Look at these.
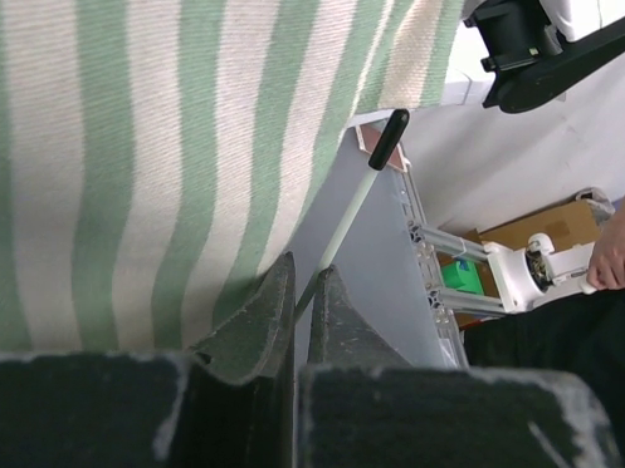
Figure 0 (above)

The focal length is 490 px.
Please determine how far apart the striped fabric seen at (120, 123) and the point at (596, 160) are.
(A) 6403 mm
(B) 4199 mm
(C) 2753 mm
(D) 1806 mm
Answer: D
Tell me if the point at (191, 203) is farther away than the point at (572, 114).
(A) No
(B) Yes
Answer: A
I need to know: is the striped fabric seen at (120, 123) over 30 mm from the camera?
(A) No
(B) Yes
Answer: B
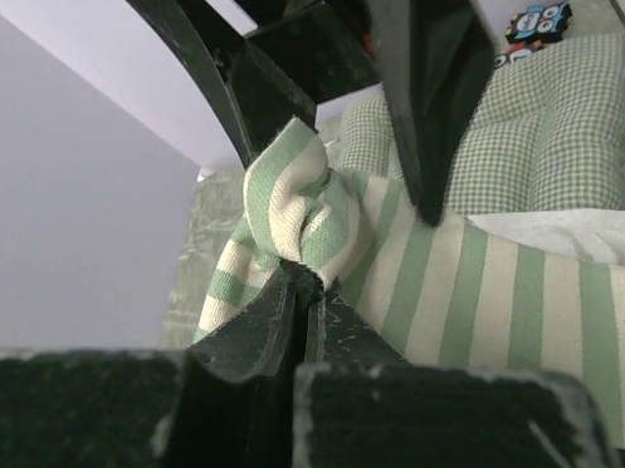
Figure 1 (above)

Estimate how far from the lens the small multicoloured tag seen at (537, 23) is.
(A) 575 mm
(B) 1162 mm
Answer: A
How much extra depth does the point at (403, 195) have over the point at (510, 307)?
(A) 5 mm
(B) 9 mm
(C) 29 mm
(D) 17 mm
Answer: C
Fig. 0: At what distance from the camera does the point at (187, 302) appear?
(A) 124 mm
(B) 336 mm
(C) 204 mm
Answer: A
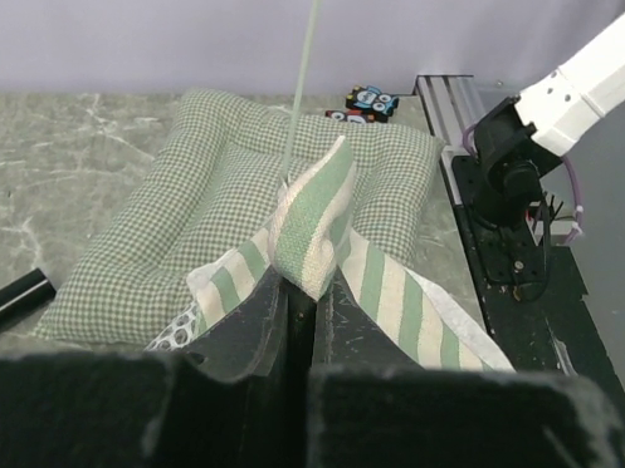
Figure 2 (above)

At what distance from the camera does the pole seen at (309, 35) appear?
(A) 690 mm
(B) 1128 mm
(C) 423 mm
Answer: A
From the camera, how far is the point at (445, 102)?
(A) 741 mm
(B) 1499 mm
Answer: A
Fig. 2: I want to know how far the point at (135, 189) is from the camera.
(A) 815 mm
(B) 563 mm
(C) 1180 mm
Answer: B
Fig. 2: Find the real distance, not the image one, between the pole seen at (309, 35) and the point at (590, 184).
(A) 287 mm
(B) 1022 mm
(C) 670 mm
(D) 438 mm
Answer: D
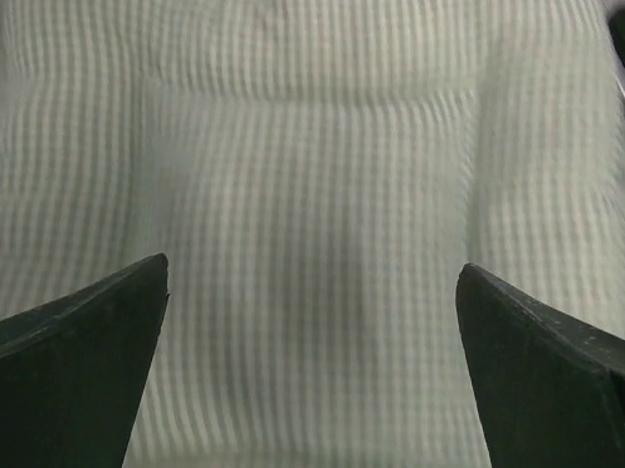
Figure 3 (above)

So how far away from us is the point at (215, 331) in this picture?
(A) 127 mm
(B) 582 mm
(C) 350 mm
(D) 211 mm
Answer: D
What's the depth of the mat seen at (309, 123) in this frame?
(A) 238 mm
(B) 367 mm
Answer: A
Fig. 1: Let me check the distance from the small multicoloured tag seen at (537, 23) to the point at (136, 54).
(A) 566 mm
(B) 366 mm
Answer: A
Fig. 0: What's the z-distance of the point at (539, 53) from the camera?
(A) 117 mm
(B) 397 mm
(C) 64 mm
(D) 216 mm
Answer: B
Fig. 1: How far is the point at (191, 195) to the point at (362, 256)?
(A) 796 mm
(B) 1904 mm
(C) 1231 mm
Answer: A
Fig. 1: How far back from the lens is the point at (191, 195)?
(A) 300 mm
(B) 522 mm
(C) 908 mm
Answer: C
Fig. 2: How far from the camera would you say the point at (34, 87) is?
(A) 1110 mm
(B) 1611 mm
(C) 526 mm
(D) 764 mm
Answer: D
